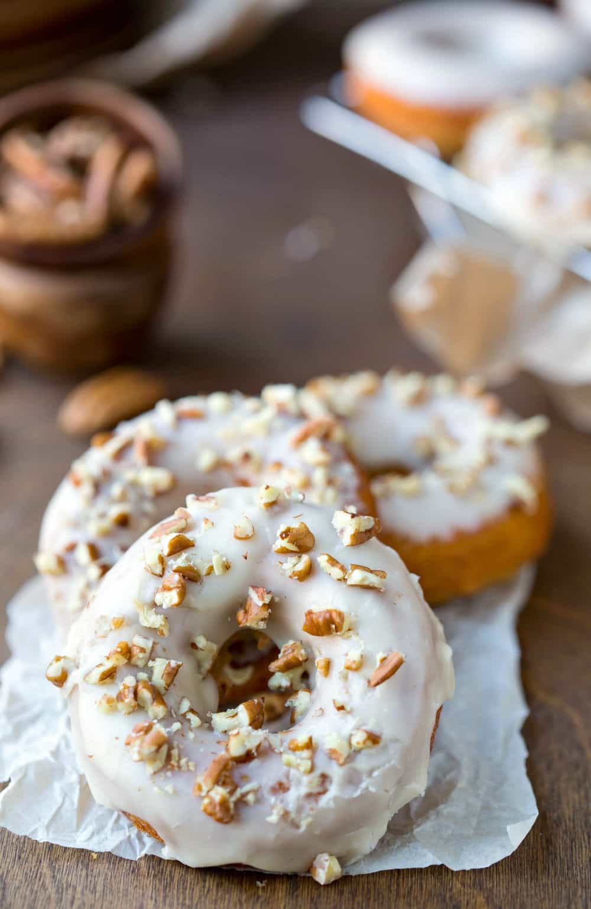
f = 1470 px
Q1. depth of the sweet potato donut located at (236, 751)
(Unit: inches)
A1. about 11.5 in

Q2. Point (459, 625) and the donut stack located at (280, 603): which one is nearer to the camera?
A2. the donut stack located at (280, 603)

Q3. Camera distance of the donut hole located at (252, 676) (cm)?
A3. about 33.1 cm

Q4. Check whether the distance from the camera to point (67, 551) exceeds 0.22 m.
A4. yes

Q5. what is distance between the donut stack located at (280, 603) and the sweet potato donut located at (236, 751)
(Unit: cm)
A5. about 3.4 cm

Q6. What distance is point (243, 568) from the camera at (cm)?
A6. about 31.0 cm

